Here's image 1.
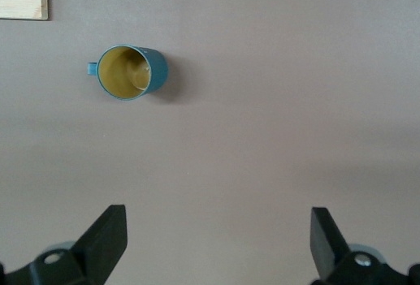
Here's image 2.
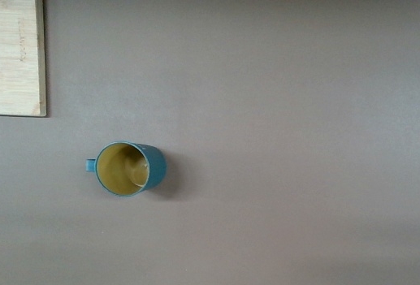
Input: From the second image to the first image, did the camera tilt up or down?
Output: Down.
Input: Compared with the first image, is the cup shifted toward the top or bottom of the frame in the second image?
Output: Bottom.
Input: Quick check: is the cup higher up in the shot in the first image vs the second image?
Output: Yes.
